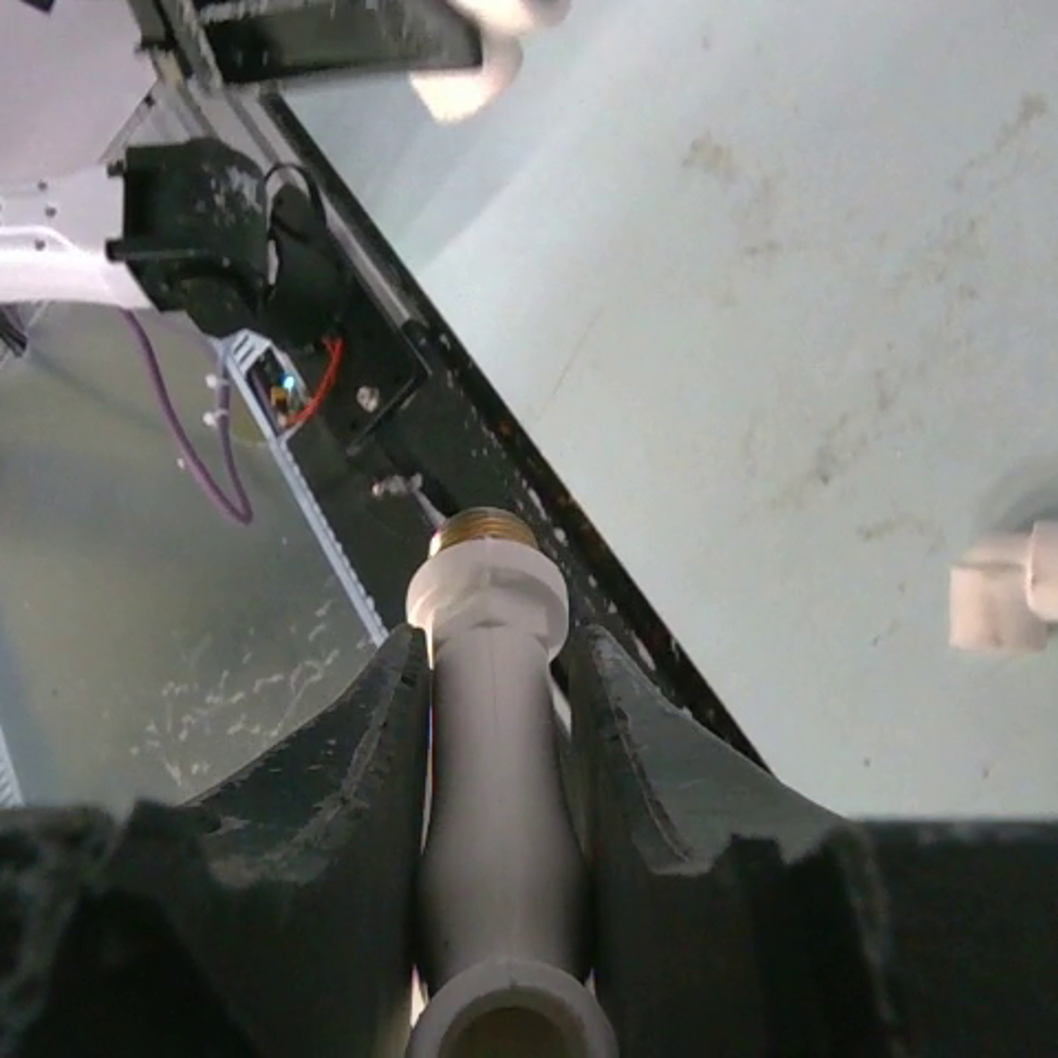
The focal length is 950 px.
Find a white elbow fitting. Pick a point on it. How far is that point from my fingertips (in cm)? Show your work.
Where the fingertips would meet: at (501, 644), depth ≈ 14.9 cm
White elbow fitting: at (1045, 578), depth ≈ 34.0 cm
Forward = object depth − fingertip depth = 34.0 − 14.9 = 19.1 cm
Right of the fingertips ≈ 19.5 cm
Down from the fingertips ≈ 0.0 cm
Total distance = √(forward² + right² + down²) = √(19.1² + 19.5² + 0.0²) = 27.3 cm
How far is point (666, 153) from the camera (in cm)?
49.8
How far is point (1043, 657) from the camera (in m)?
0.369
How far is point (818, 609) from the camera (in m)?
0.419
